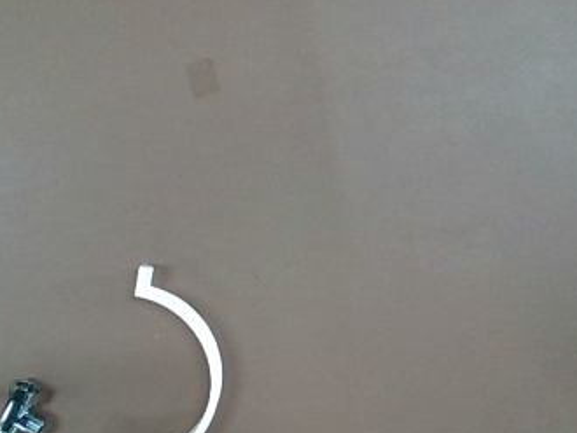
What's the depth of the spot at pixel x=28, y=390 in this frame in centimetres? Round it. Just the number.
58
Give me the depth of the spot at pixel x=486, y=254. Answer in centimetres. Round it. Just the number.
58
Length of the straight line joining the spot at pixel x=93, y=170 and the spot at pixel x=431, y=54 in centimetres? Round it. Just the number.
30
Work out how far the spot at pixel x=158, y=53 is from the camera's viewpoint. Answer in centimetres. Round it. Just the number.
58
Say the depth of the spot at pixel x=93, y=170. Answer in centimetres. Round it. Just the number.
58
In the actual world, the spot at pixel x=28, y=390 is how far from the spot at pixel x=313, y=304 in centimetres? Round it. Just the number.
26
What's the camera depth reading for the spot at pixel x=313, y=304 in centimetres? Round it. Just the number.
58
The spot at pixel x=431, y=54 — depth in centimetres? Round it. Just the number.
58
